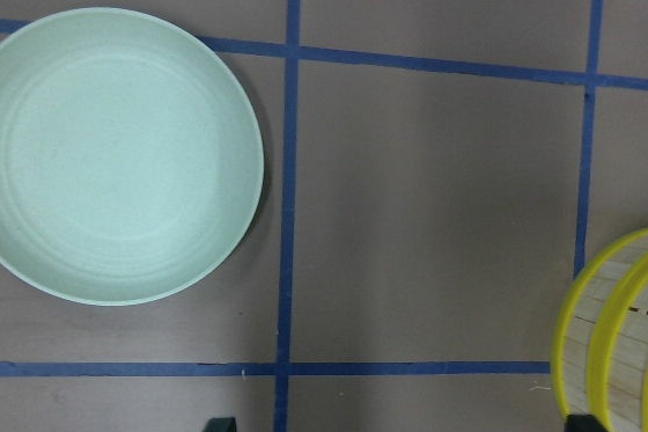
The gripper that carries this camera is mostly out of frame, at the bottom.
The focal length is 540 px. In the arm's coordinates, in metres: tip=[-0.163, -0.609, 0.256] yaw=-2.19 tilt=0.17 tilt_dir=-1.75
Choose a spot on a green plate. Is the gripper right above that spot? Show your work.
Green plate: at (123, 146)
Going straight down, the gripper lands at: (321, 299)
Gap right in the image ~ -0.142 m
Gap up in the image ~ 0.115 m
Image right, in the arm's axes = (cos(yaw), sin(yaw)) = (cos(-2.19), sin(-2.19)) = (-0.580, -0.814)
Image up, in the arm's axes = (-sin(yaw), cos(yaw)) = (0.814, -0.580)
Move = gap right * image right + gap up * image up = -0.142 * (-0.580, -0.814) + 0.115 * (0.814, -0.580) = (0.176, 0.049) m
Target = tip + move = (-0.163, -0.609) + (0.176, 0.049) = (0.013, -0.560) m
Distance to move = sqrt(0.176**2 + 0.049**2) = 0.183 m
Lined up (within 0.02 m)? 0.183 >= 0.02, so no
